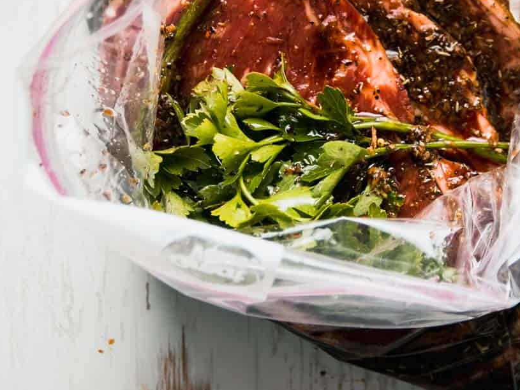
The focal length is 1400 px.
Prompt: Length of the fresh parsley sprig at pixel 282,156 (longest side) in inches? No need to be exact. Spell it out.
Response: Six inches

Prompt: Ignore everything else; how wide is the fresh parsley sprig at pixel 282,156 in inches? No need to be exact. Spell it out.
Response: Three inches

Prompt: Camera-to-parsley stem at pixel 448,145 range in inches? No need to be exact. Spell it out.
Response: Twenty-three inches

